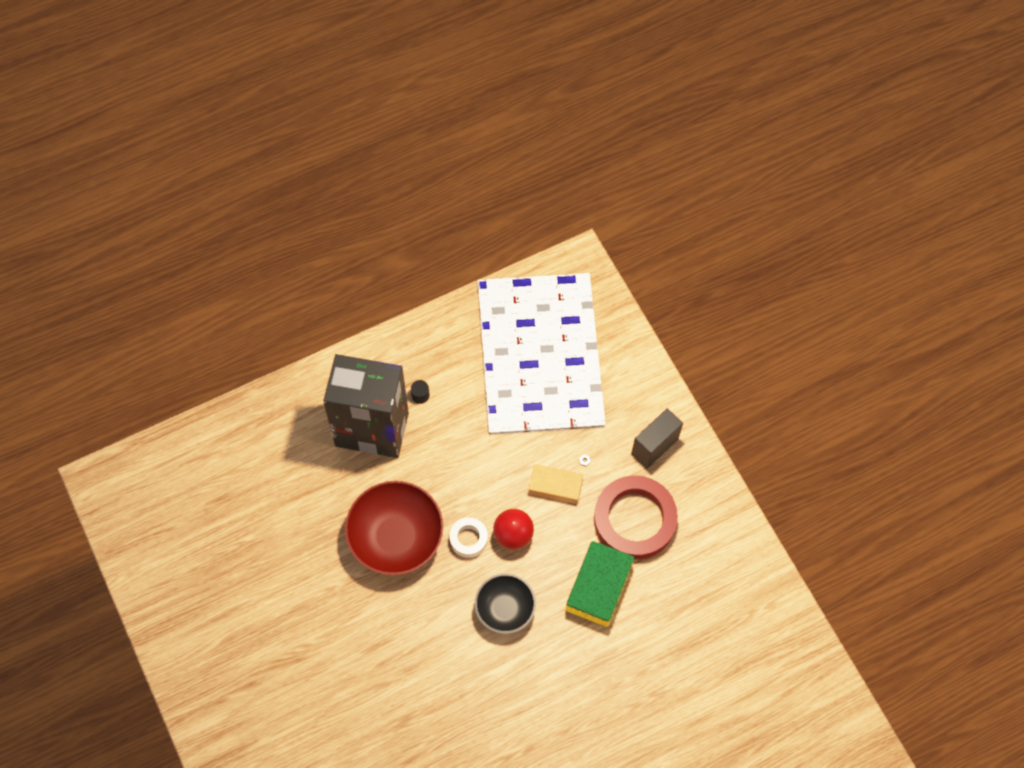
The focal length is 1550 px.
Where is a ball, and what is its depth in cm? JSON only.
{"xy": [513, 529], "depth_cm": 209.4}
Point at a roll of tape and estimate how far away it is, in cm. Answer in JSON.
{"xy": [647, 491], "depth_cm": 215.2}
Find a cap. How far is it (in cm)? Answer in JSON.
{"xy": [420, 391], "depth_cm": 220.2}
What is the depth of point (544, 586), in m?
2.120
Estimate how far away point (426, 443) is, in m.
2.201
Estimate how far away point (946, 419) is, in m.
3.123
